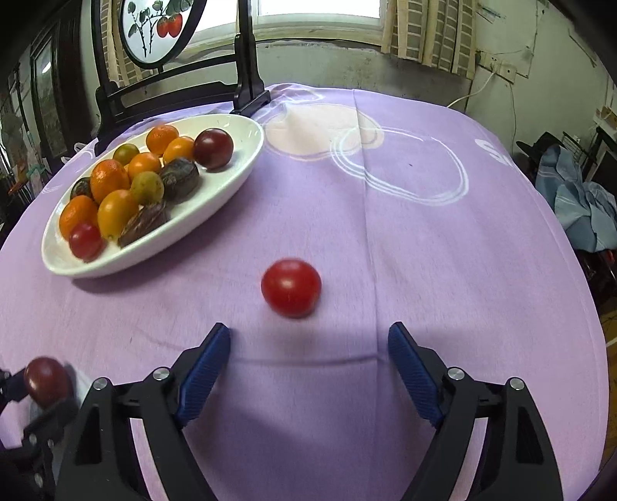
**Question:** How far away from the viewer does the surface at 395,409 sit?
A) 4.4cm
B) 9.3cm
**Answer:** B

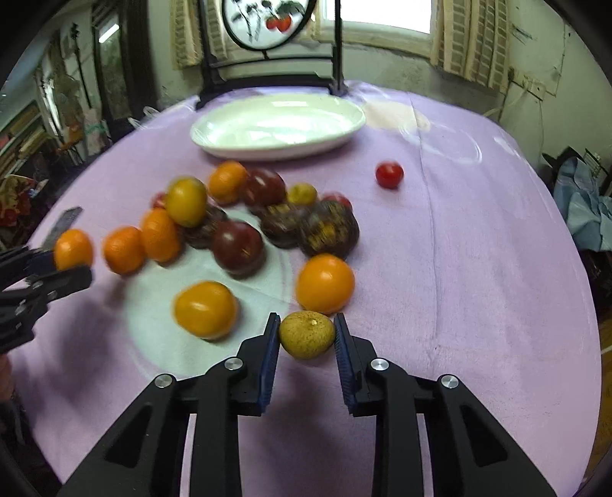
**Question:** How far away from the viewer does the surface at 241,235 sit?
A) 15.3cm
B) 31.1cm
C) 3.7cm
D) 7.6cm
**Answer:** A

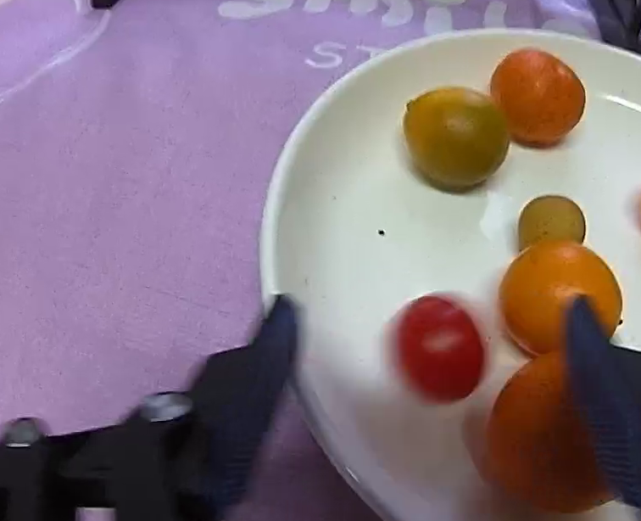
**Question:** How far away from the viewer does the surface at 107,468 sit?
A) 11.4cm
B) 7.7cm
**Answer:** B

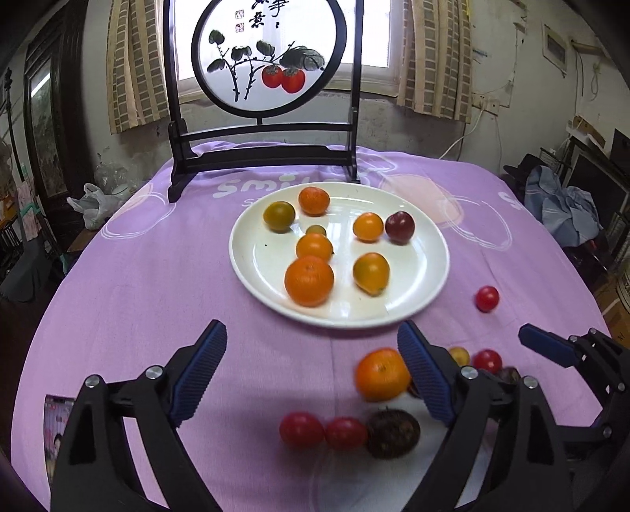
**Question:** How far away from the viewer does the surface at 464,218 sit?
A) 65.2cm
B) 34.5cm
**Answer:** B

